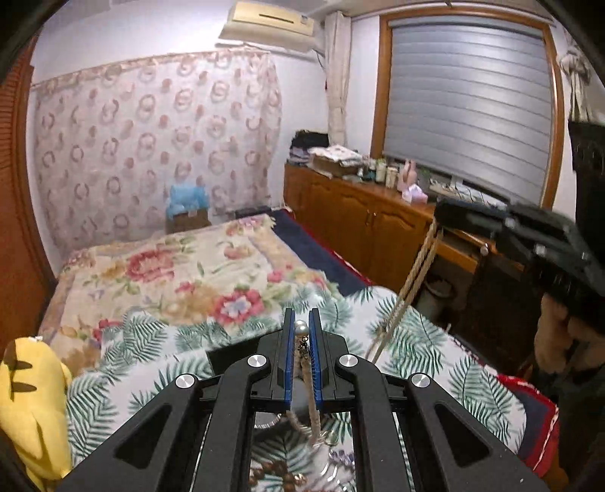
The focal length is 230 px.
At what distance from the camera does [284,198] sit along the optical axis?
237.0 cm

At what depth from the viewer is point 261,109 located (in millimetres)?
1755

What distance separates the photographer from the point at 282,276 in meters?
0.979

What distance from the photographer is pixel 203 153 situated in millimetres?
1712

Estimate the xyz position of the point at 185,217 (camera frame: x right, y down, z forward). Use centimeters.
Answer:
(-91.4, -31.5, 164.6)

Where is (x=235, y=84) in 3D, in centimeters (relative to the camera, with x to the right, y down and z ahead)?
(-56.9, -146.6, 151.8)

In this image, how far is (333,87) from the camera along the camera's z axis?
67.07 inches

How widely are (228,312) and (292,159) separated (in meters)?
1.802

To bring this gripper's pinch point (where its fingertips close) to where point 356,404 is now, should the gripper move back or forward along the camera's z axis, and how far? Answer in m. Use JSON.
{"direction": "back", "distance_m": 0.069}

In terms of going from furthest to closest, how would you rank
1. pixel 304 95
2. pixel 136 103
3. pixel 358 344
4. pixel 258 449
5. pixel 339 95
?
pixel 304 95 → pixel 339 95 → pixel 136 103 → pixel 358 344 → pixel 258 449

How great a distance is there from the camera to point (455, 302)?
1.350m

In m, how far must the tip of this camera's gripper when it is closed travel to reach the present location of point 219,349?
0.201

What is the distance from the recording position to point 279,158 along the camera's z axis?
212.6cm

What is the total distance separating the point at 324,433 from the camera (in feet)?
0.770

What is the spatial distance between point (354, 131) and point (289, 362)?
221.1 centimetres

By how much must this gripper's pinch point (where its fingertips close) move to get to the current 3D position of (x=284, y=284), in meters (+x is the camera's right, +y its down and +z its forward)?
(-0.070, 0.072, 0.804)

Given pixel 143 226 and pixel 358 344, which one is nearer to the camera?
pixel 358 344

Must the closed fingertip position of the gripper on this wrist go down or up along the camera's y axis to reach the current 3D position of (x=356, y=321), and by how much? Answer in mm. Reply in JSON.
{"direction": "down", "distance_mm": 84}

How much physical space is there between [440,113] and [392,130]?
18.83 inches

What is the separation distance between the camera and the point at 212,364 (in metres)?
0.258

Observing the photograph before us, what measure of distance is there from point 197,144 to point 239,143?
0.371 meters

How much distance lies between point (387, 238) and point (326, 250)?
0.490 m

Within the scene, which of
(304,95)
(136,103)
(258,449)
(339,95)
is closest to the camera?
(258,449)

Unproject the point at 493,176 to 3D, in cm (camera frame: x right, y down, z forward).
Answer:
(125.8, -53.7, 107.7)

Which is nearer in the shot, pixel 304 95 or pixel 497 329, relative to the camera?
pixel 497 329

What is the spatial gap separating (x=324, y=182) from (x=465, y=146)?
1143mm

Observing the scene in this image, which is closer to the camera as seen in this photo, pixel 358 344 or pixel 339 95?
pixel 358 344
